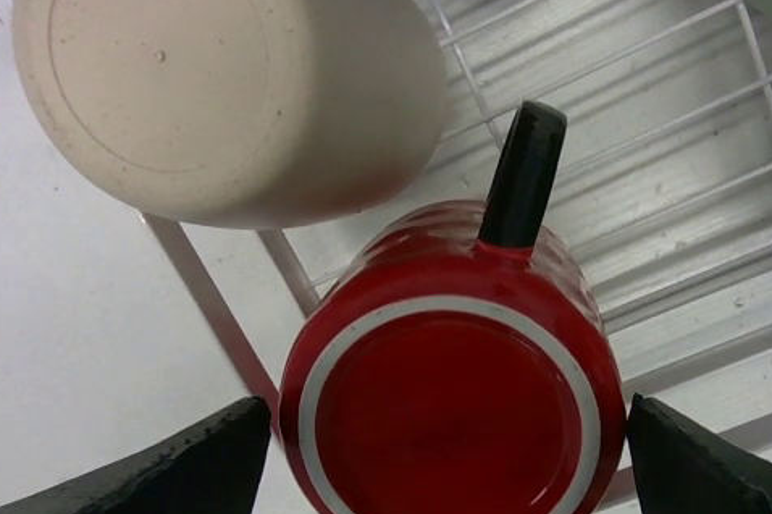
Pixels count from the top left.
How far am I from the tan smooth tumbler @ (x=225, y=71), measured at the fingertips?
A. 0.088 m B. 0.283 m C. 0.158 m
A
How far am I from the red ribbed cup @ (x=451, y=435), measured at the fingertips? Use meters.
0.008 m
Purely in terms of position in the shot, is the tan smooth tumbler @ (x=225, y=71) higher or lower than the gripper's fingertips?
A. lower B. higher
B
